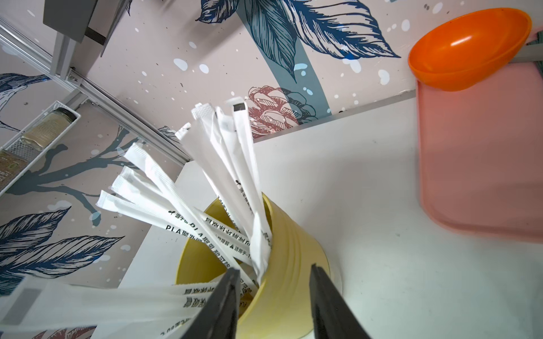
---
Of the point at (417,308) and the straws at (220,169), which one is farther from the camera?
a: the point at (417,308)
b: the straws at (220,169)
a
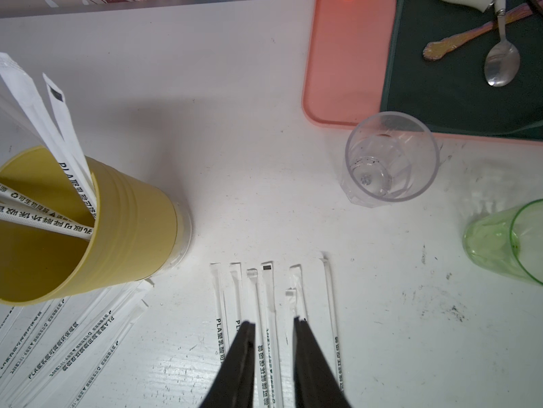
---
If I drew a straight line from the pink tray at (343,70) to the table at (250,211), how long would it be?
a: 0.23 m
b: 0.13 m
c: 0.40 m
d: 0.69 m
a
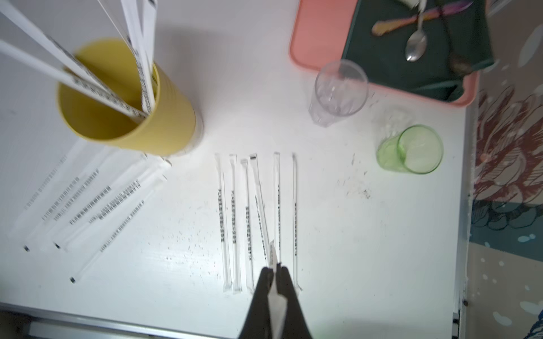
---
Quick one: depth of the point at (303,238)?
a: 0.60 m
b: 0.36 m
b
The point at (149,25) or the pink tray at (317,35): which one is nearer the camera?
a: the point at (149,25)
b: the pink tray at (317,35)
a
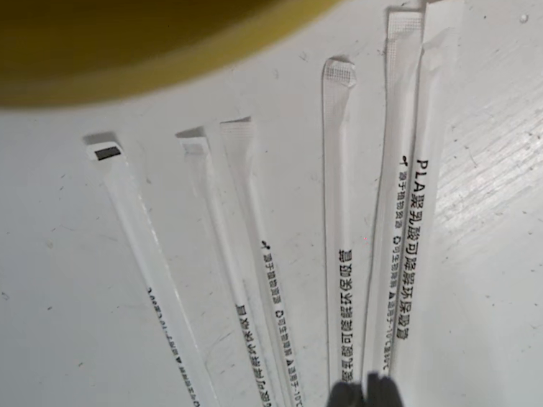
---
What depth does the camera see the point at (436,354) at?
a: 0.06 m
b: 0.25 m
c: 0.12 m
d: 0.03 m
b
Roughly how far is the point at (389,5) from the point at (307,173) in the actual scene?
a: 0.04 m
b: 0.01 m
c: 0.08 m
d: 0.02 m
c
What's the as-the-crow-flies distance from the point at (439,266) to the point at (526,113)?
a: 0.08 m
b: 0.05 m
a
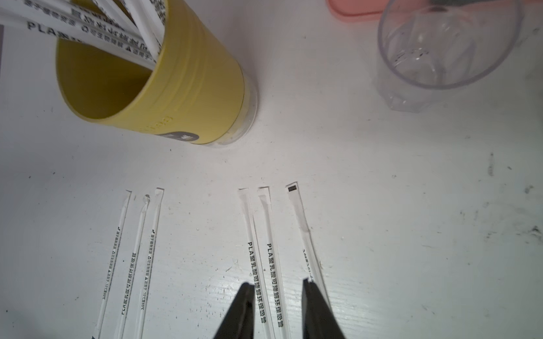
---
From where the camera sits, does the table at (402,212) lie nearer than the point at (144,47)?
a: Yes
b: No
b
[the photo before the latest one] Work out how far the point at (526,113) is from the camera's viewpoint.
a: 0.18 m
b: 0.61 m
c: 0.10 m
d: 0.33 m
a
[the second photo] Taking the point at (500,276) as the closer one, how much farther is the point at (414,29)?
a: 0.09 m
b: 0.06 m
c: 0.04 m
b
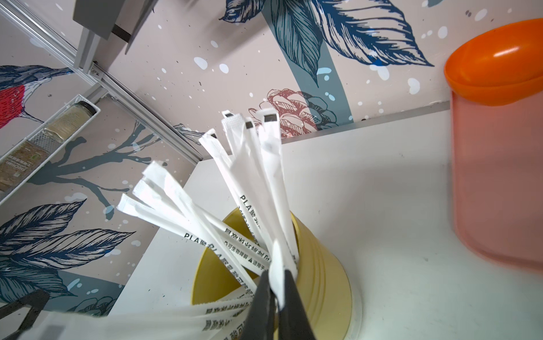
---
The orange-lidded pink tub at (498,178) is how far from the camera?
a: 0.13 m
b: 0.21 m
b
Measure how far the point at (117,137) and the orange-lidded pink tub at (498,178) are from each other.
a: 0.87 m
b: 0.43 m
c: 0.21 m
a
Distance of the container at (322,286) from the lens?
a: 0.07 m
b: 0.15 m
b
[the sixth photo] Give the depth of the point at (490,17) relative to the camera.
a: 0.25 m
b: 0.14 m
a
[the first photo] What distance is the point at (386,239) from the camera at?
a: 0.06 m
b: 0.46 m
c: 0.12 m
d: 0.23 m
d
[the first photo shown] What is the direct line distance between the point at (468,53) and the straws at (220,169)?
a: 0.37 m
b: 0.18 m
a
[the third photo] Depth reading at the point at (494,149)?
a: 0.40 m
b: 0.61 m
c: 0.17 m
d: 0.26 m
a
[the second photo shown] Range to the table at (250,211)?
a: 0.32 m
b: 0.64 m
a
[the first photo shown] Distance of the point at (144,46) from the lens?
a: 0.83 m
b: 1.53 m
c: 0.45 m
c
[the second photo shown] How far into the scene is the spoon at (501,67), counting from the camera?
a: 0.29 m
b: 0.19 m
a
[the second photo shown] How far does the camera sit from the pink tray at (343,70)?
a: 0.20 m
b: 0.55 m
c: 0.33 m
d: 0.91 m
c
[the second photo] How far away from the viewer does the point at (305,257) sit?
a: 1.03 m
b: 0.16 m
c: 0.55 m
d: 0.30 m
d
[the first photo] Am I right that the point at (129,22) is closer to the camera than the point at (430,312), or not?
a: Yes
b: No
b
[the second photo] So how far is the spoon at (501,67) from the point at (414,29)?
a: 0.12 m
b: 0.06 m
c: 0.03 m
a
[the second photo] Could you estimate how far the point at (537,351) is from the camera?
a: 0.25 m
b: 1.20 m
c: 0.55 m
a
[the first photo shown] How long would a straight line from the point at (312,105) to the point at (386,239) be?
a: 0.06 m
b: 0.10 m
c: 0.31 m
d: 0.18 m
c
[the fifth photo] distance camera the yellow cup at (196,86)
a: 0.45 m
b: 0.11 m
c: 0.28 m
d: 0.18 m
d
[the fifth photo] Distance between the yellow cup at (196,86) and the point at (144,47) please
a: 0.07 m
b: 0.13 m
a
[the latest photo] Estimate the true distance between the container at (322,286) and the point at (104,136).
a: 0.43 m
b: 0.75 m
b
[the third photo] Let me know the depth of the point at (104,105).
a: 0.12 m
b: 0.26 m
b
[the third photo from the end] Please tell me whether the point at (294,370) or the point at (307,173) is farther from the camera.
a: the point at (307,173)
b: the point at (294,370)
b
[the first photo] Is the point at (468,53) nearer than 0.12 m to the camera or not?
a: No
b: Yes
a
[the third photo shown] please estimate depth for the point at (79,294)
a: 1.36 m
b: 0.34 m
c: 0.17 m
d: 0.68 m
b
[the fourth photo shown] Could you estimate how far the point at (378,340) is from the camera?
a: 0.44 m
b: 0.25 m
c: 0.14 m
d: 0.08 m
b
